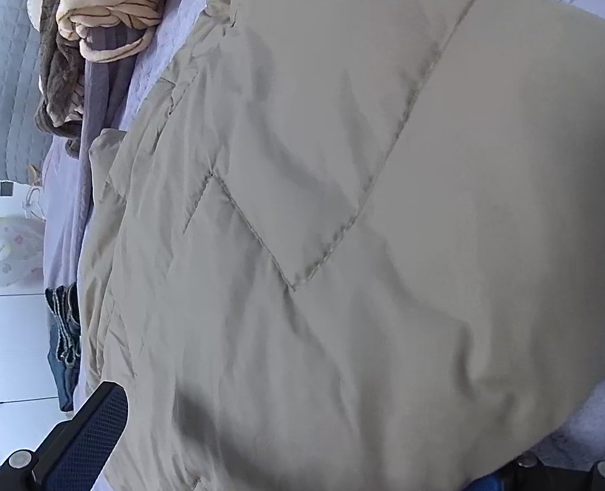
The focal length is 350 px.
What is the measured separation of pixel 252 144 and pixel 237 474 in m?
0.096

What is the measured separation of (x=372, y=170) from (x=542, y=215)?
0.110 feet

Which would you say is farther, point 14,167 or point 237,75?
point 14,167

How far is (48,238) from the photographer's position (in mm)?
975

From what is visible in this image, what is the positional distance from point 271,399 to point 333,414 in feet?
0.061

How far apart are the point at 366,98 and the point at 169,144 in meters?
0.092

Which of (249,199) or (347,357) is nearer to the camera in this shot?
(347,357)

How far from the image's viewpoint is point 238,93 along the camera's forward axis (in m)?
0.101

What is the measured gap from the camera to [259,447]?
0.257ft

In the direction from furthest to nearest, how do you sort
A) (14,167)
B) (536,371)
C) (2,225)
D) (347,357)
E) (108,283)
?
(2,225), (14,167), (108,283), (347,357), (536,371)

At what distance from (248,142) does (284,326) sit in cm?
5.2

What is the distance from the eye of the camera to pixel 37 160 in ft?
4.149

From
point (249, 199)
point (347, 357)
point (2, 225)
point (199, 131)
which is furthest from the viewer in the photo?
point (2, 225)

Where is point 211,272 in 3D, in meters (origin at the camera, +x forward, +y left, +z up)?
(0.100, 0.027, -0.008)

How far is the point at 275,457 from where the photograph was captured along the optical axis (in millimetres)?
75

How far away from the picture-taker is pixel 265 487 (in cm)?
7.7

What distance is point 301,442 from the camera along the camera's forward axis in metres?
0.070

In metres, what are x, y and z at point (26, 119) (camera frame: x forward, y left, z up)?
(1.110, 1.220, 0.629)

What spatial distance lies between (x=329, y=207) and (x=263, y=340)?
3.5 cm

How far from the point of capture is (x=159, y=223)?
127 millimetres

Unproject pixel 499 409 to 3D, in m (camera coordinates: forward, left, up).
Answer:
(0.047, -0.035, -0.027)

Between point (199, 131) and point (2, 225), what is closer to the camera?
point (199, 131)

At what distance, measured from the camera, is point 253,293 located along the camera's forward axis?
8.5 cm
